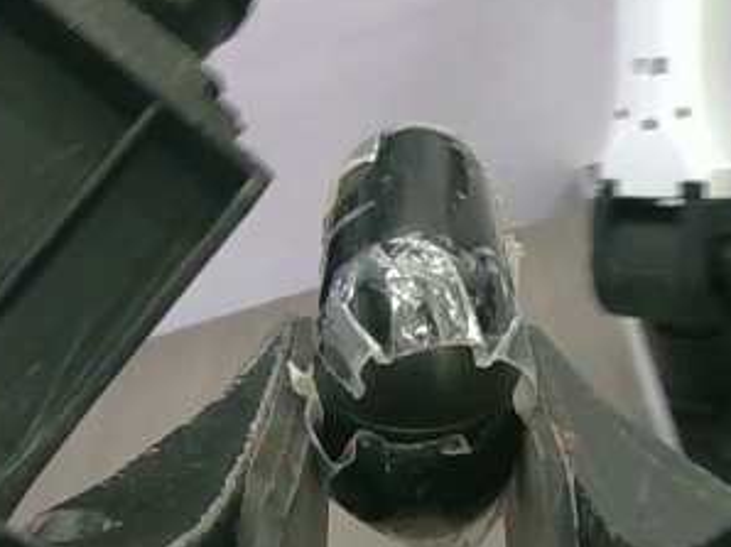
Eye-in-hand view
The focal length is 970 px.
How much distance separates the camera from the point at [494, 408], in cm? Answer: Approx. 10.6 cm.
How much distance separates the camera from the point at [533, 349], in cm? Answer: Approx. 12.3 cm.
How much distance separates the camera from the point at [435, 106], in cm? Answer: Approx. 78.7 cm.
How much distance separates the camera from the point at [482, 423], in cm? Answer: Approx. 10.6 cm.
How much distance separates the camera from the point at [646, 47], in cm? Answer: Approx. 46.8 cm.
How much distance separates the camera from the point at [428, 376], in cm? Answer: Approx. 10.2 cm.
